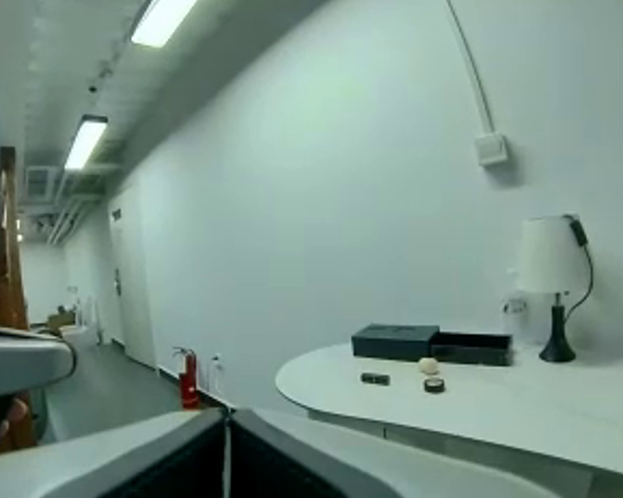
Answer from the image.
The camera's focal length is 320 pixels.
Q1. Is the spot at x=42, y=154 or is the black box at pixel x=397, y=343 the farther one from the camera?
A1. The spot at x=42, y=154.

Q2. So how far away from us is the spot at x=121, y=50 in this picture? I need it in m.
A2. ~1.68m.

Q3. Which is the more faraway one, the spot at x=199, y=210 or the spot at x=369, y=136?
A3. The spot at x=199, y=210.

